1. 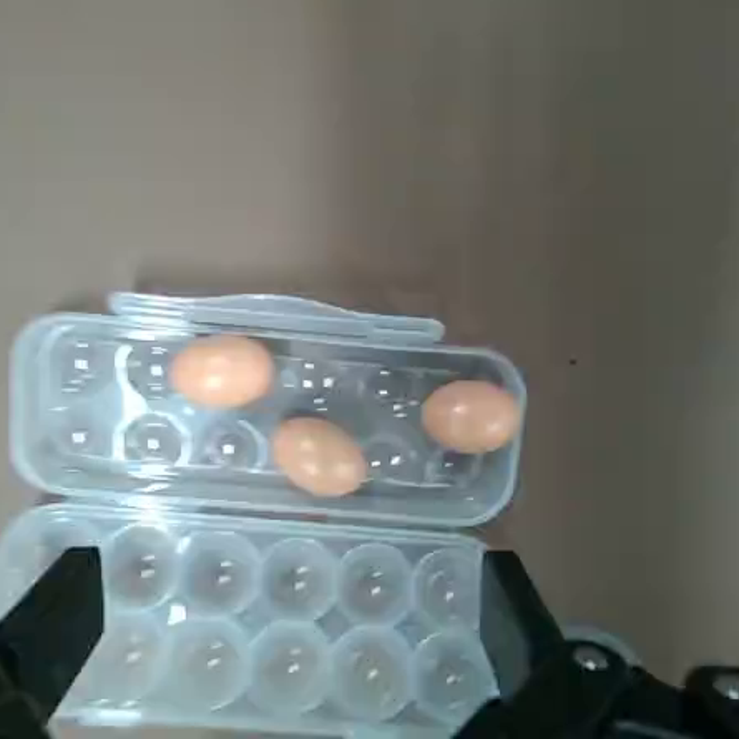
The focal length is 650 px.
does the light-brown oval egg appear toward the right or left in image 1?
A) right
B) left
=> B)
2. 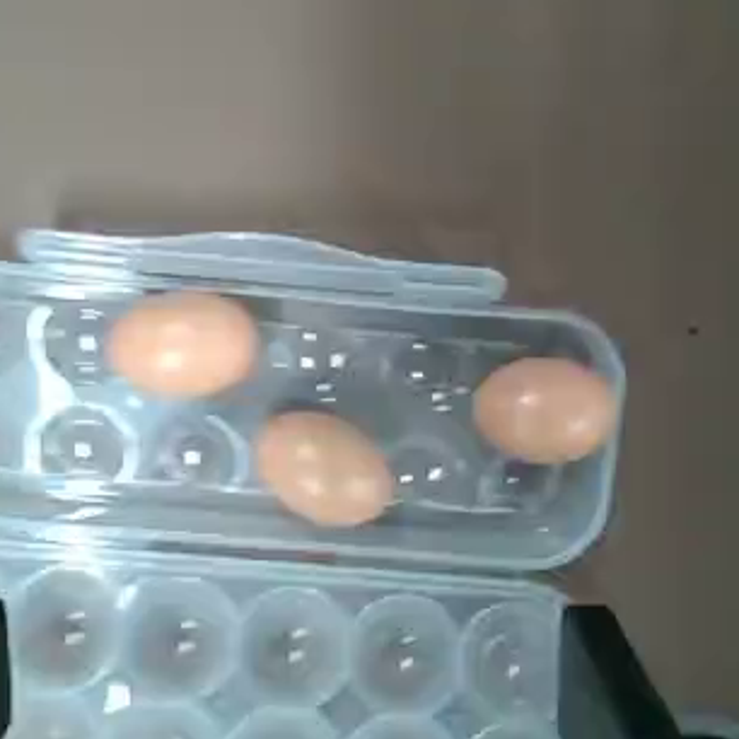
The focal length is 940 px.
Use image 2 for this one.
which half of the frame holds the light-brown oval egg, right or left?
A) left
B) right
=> A)
